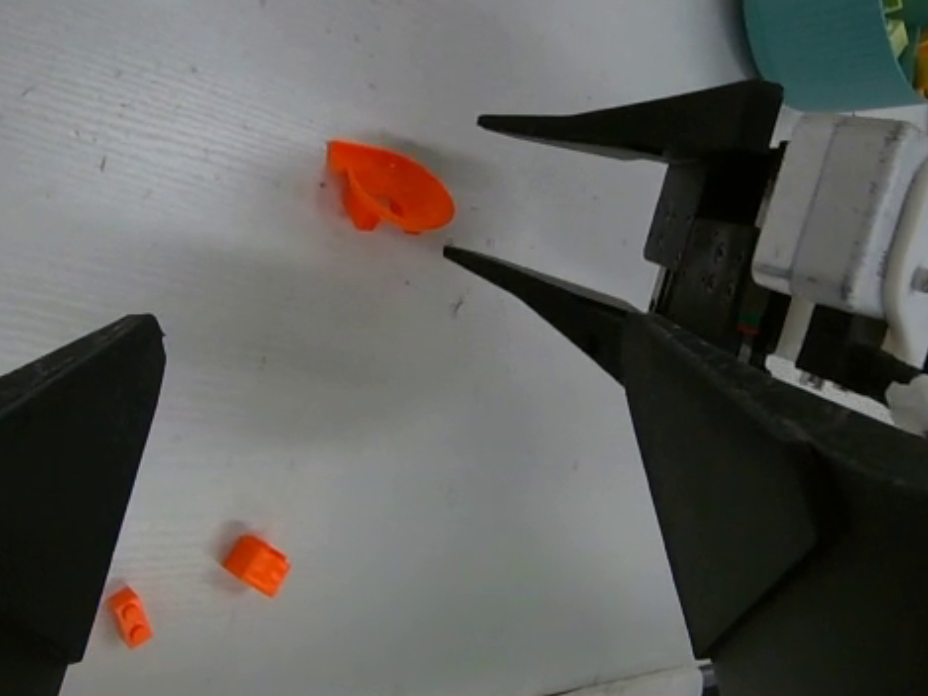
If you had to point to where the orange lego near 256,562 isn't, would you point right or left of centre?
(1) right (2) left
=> 1
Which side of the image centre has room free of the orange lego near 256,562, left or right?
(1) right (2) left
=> 1
